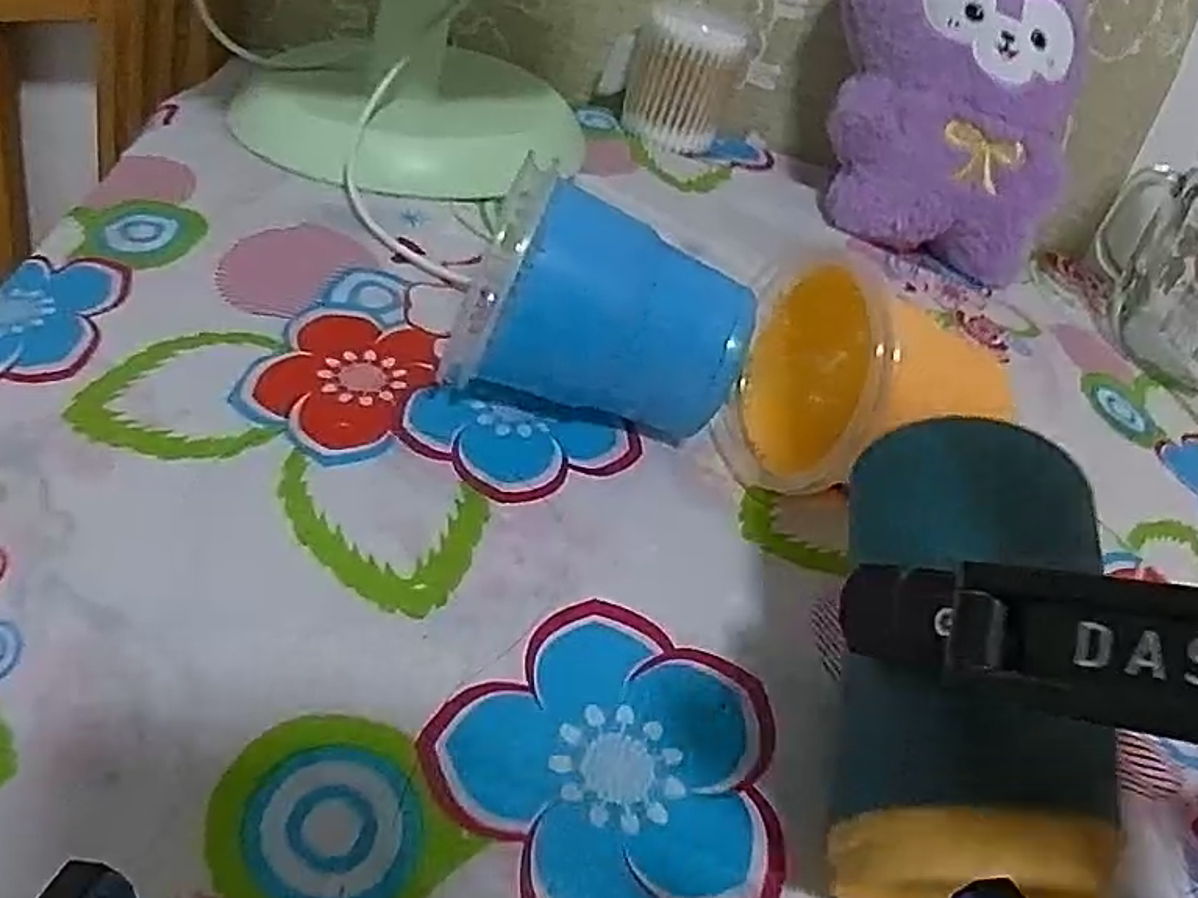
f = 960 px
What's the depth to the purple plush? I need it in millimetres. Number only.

380

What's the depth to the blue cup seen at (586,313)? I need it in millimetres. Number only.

258

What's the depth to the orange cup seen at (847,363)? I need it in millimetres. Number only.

278

